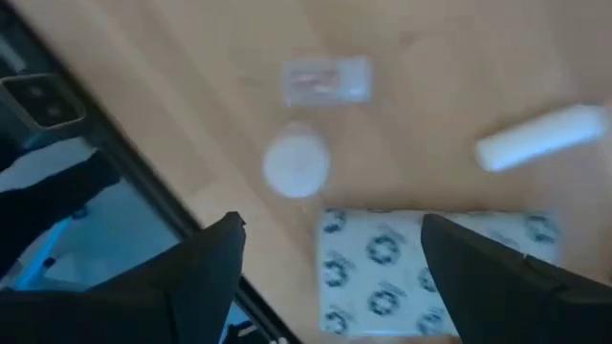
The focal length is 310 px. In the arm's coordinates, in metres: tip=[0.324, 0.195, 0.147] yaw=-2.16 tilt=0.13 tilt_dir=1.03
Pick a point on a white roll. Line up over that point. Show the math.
White roll: at (572, 125)
Going straight down, the gripper lands at: (343, 128)
Gap right in the image ≈ 0.156 m
Gap up in the image ≈ 0.010 m
Image right, in the arm's axes = (cos(yaw), sin(yaw)) = (cos(-2.16), sin(-2.16)) = (-0.556, -0.831)
Image up, in the arm's axes = (-sin(yaw), cos(yaw)) = (0.831, -0.556)
Move = gap right · image right + gap up · image up = 0.156 · (-0.556, -0.831) + 0.010 · (0.831, -0.556) = (-0.078, -0.135) m
Goal = tip + move = (0.324, 0.195) + (-0.078, -0.135) = (0.246, 0.060) m
Distance to move = √((-0.078)² + (-0.135)²) = 0.156 m
Lined up to begin with (within 0.02 m)? 0.156 ≥ 0.02, so no
